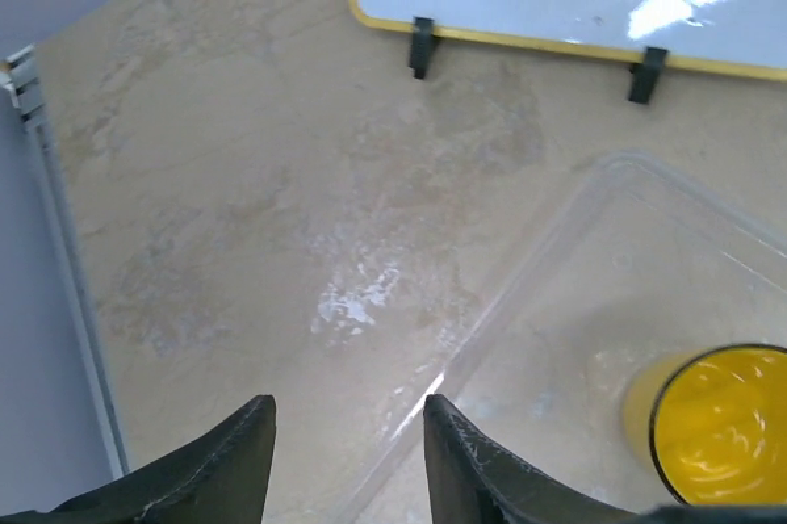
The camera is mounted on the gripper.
Quick one: depth of the small whiteboard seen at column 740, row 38? (Unit: inches) Leave out the unit. 11.5
gripper to the yellow mug: go left or go right? right
How far should the end effector advance along its axis to be level with the yellow mug? (Unit: inches) Leave out the unit. 3.2
What direction, left or right, puts the gripper in line with the small whiteboard? right
